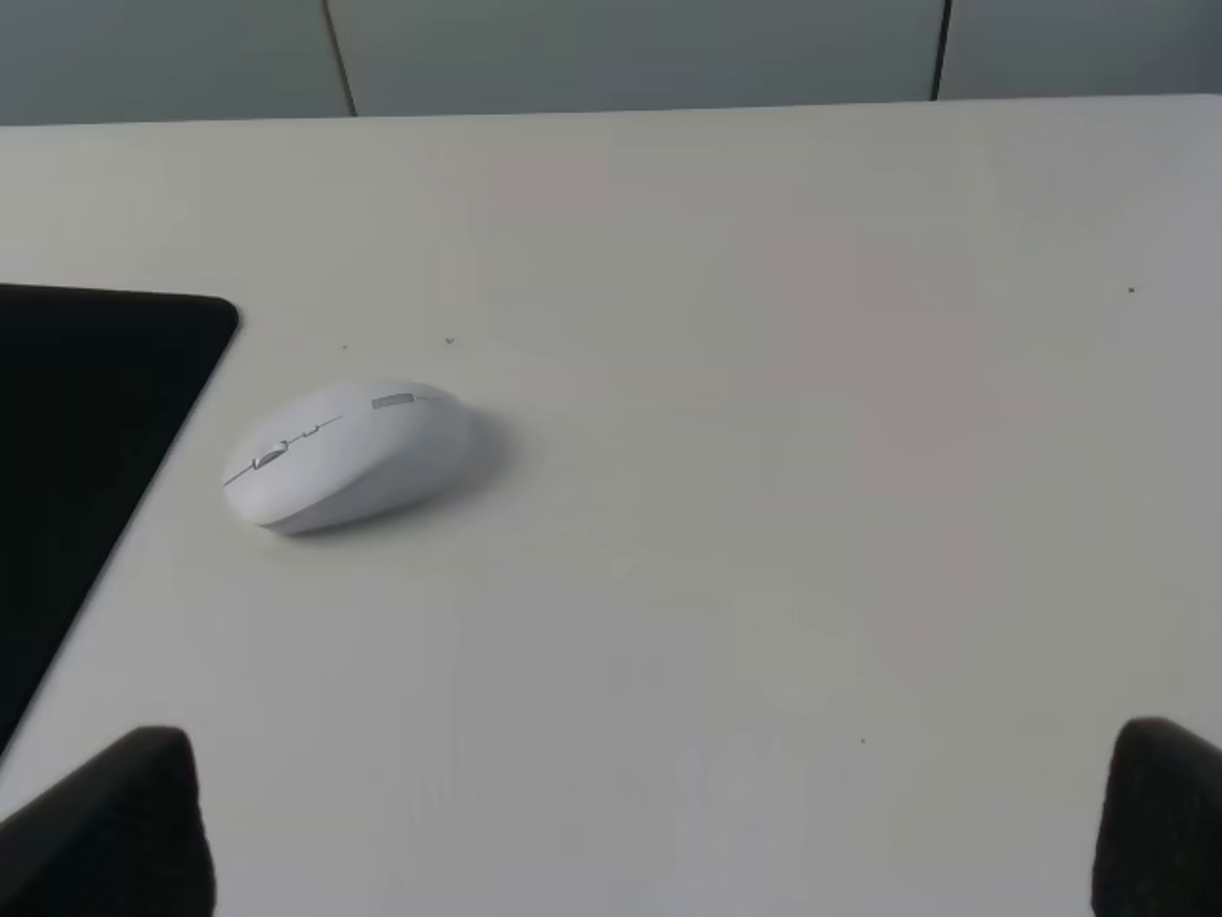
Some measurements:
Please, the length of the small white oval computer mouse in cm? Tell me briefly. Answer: Roughly 10.6 centimeters.
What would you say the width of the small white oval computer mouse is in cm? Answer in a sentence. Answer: I'd put it at 5.9 centimeters.
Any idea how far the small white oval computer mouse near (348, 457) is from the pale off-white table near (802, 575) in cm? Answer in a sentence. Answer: It's about 18.6 centimeters.
